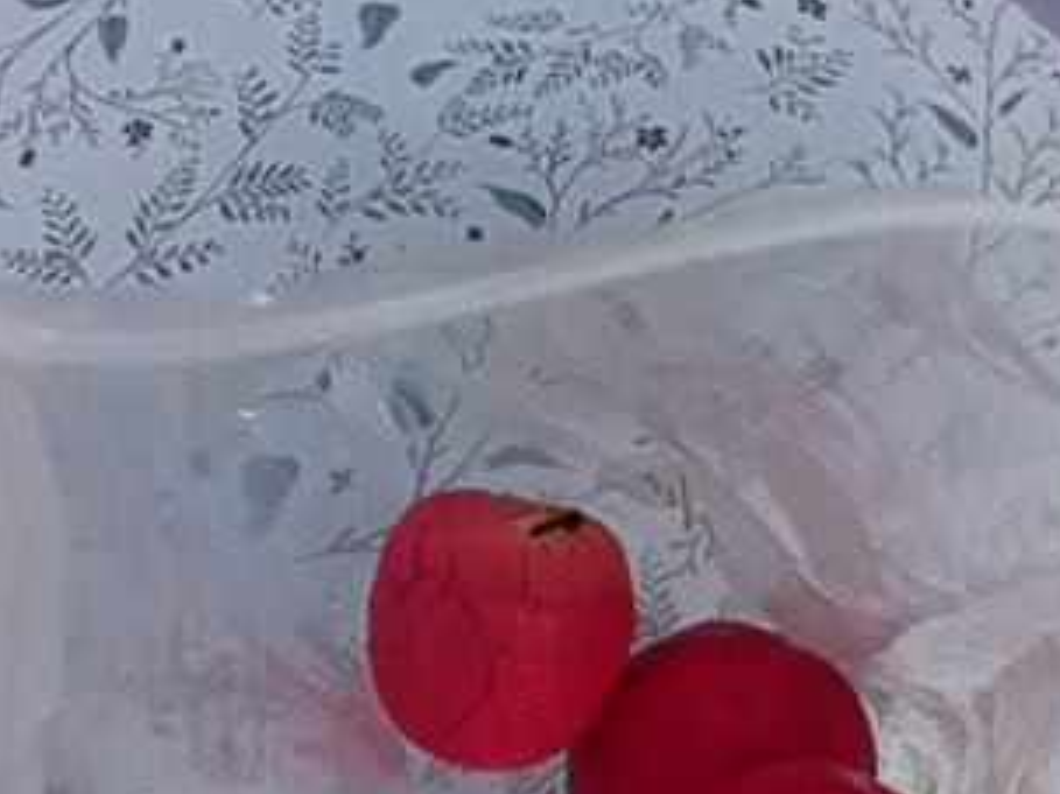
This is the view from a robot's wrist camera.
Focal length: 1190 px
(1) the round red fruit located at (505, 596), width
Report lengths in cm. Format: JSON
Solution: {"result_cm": 6.0}
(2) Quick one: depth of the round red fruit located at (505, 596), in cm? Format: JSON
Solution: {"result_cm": 25.9}
